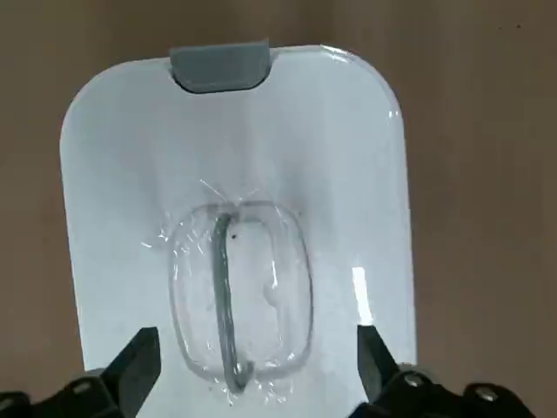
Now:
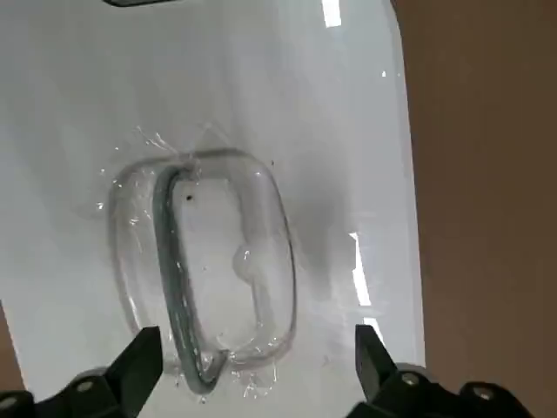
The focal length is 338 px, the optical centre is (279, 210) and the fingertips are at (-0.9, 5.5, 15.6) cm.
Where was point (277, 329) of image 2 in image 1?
[295, 346]
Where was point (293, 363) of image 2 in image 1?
[307, 377]
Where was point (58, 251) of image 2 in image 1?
[126, 272]
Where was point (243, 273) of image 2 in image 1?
[271, 299]
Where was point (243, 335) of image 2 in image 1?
[267, 350]
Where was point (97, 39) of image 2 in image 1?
[175, 116]
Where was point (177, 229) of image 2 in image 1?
[227, 261]
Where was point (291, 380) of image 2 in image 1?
[304, 391]
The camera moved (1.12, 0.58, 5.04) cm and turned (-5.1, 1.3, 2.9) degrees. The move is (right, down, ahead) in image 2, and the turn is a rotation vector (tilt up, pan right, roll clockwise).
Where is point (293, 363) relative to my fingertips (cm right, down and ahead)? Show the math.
Match in image 1: (307, 377)
Lens distortion: small
Without the rotation = (307, 377) rotated by (5.1, -1.3, -2.9) degrees = (306, 339)
Parallax in y = 339 - 363 = -24 px
Pixels from centre = 339 - 210 = 129 px
Depth = (focal length * move down - pixels from centre * move ahead) / parallax = (338 * 0.58 - 129 * 5.04) / (-24) = (196.04 - 650.16) / (-24) = -454.12 / (-24) = 18.9 cm
Right of the camera = (x - centre x) * depth / focal length = (293 - 279) * 18.9 / 338 = 0.8 cm
Down from the camera = (y - centre y) * depth / focal length = (363 - 210) * 18.9 / 338 = 8.6 cm
Offset = (right, down, depth) - fingertips = (0.8, 8.6, 18.9) - (-0.9, 5.5, 15.6) = (1.7, 3.1, 3.3) cm
Between the fingers? no
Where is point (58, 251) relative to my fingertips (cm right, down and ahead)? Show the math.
Match in image 1: (126, 272)
Lens distortion: small
Without the rotation = (126, 272) rotated by (5.1, -1.3, -2.9) degrees = (121, 250)
Parallax in x = 121 - 58 = 63 px
Pixels from centre = 121 - 279 = -158 px
Depth = (focal length * move right - pixels from centre * move ahead) / parallax = (338 * 1.12 - (-158) * 5.04) / 63 = (378.56 - (-796.32)) / 63 = 1174.88 / 63 = 18.6 cm
Right of the camera ≈ -12.3 cm
Down from the camera ≈ 2.3 cm
Offset = (right, down, depth) - fingertips = (-12.3, 2.3, 18.6) - (-0.9, 5.5, 15.6) = (-11.4, -3.2, 3.0) cm
Between the fingers? no
